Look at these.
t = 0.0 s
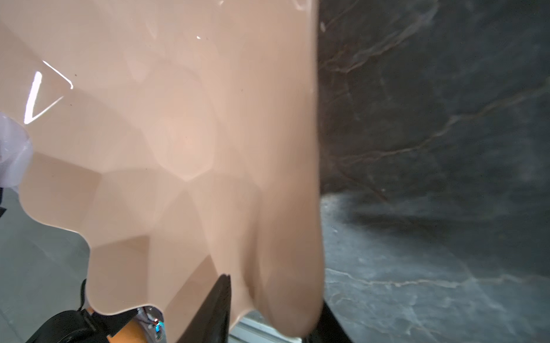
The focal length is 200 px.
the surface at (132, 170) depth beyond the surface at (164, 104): 4 centimeters
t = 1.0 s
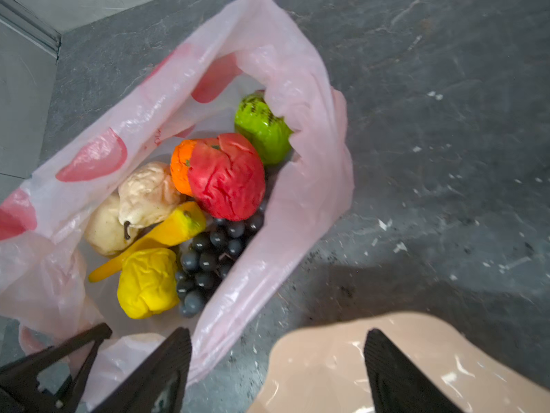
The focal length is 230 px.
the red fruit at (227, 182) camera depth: 18 centimeters
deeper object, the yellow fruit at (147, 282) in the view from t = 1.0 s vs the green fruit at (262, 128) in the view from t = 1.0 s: the yellow fruit
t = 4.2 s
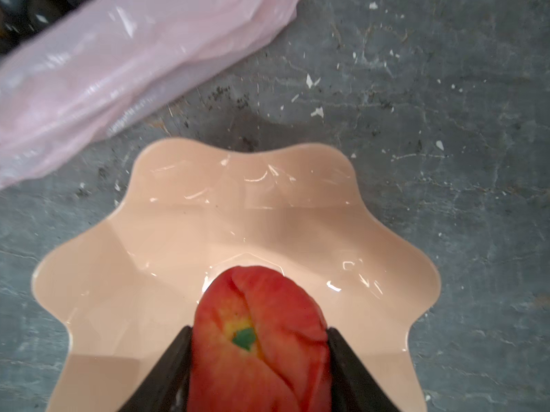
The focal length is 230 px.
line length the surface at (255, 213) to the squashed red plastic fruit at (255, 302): 10 centimeters
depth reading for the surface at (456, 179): 22 centimeters
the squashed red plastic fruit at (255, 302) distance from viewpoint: 9 centimeters
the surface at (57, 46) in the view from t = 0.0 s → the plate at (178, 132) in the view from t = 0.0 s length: 10 centimeters
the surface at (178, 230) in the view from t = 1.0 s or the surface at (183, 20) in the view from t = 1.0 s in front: the surface at (178, 230) in the view from t = 1.0 s
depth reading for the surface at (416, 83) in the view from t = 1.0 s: 23 centimeters
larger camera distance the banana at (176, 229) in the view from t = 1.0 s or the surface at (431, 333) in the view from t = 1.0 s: the banana at (176, 229) in the view from t = 1.0 s
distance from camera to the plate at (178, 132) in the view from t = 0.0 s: 13 centimeters
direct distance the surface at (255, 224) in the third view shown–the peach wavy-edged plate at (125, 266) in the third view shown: 10 centimeters
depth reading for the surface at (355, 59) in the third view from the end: 9 centimeters
